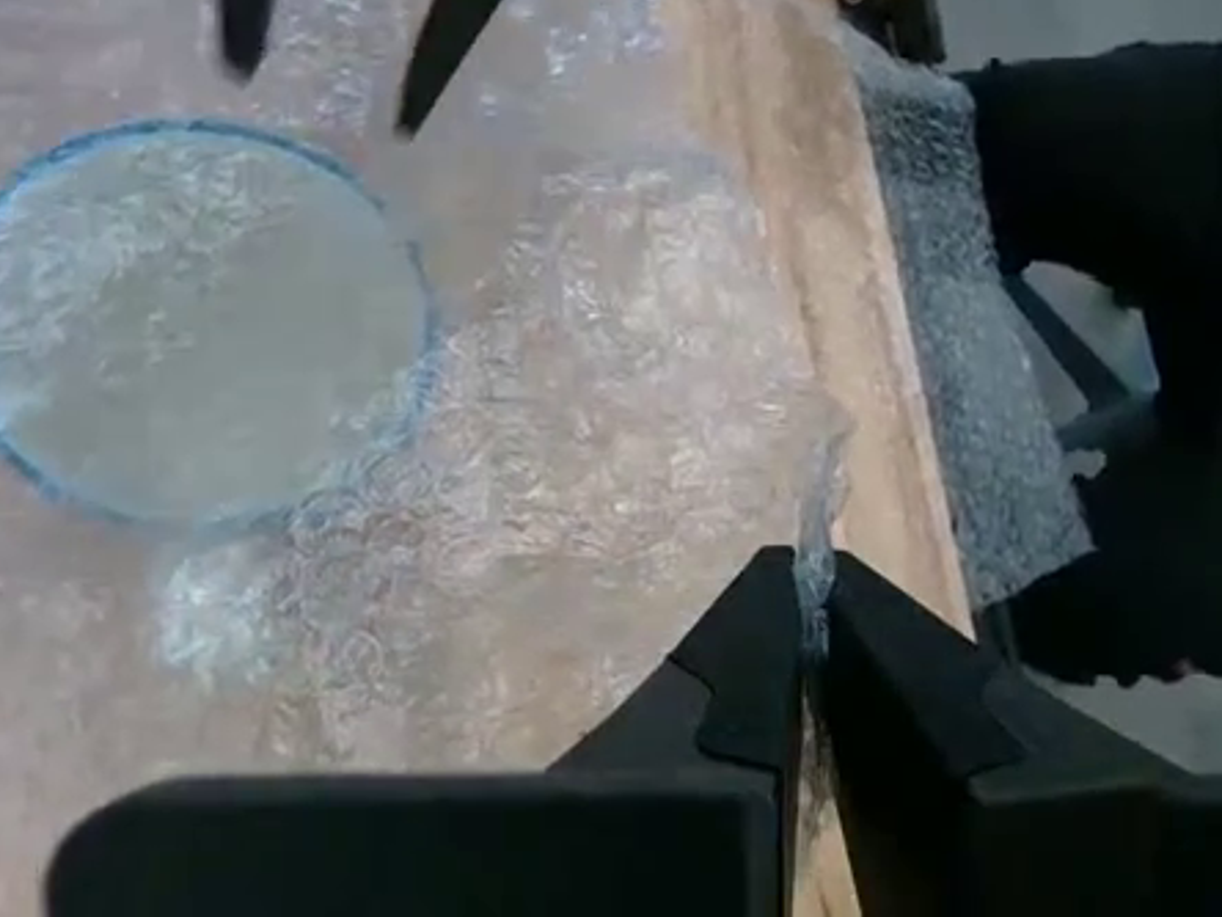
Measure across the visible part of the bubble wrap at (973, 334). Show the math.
True size ~ 23.9 cm
Opposite edges: (911, 66), (1031, 578)
Apparent size = sqrt((1031 - 911)**2 + (578 - 66)**2) = 526 px
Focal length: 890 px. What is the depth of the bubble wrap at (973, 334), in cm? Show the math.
Distance from the camera = focal length * true size / apparent size = 890 * 23.9 / 526 = 40.4 cm
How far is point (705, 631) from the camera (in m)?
0.08
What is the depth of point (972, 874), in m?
0.06
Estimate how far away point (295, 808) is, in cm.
3.4
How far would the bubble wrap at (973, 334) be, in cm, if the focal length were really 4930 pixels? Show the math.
Distance from the camera = focal length * true size / apparent size = 4930 * 23.9 / 526 = 224.0 cm
